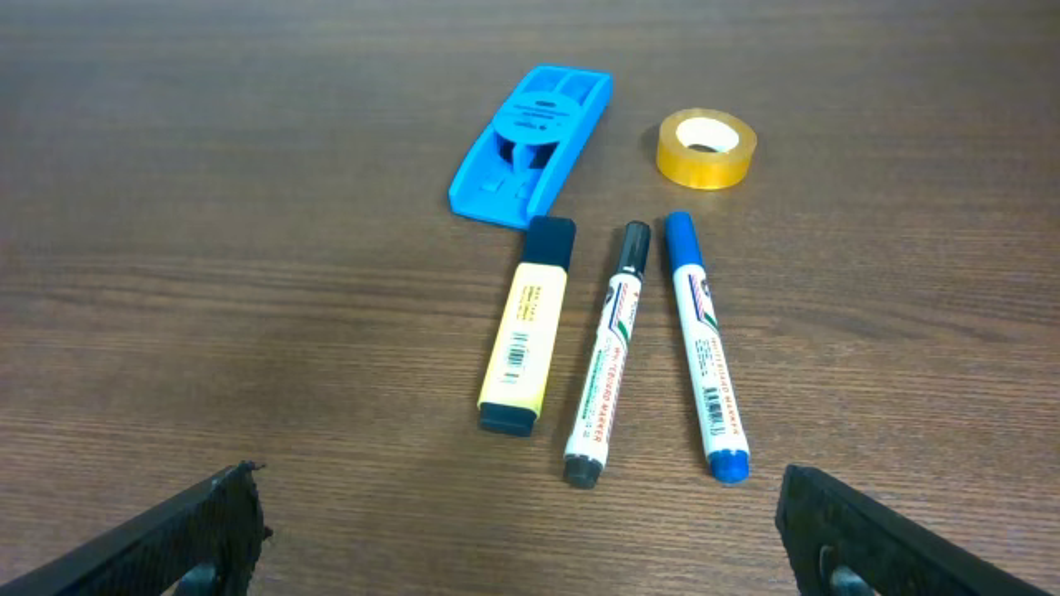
Query: For a grab at the centre of this view, which way should the robot correct to get the yellow tape roll, left or right?
[a] right
[b] left
Result: a
Query: For the quickest grab of the yellow tape roll, should the gripper parked at the left or right edge of the picture be used?
[a] left
[b] right
Result: b
